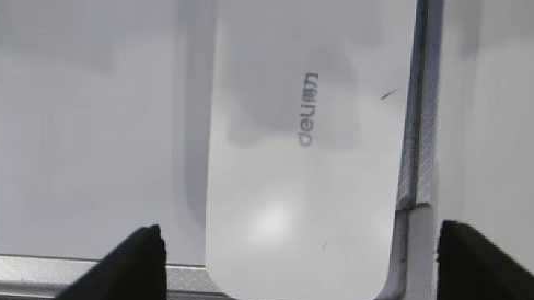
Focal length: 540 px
[INFO] forward distance from fingertips along the tool axis to the eraser near (306, 101): 2 inches
[INFO] Wrist camera up/down from the tool axis toward the eraser near (306, 101): up
